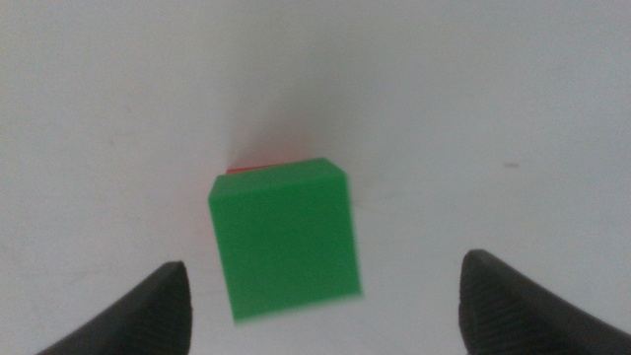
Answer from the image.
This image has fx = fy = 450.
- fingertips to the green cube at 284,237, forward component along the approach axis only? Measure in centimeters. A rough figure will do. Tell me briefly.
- Approx. 3 cm.
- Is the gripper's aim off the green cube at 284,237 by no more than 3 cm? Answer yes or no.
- yes
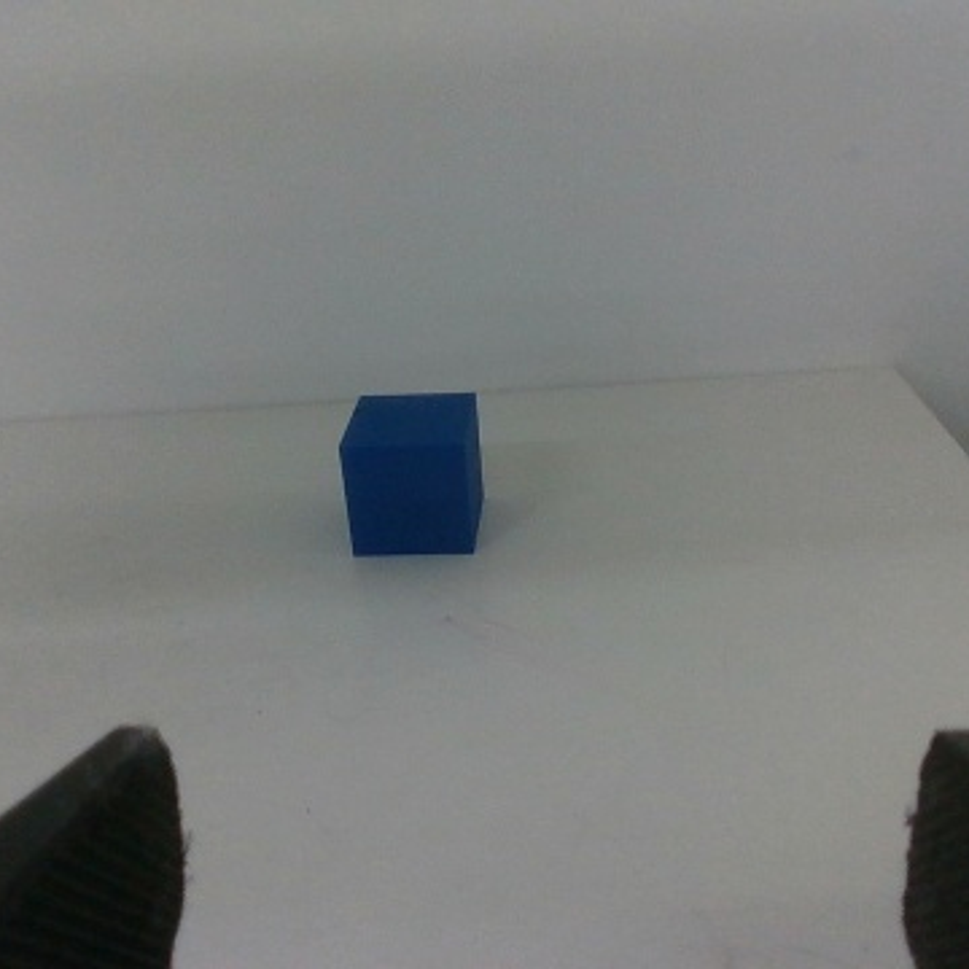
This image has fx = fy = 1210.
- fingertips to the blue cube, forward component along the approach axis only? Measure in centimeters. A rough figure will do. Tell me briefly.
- Approx. 35 cm.
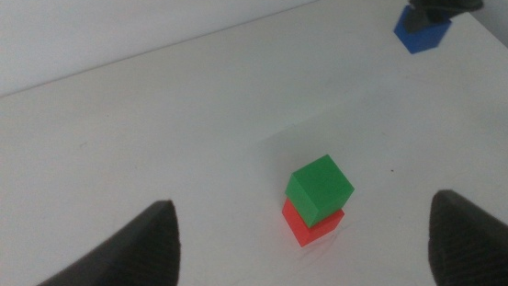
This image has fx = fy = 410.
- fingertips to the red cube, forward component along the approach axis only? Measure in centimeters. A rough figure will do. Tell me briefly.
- Approx. 28 cm.
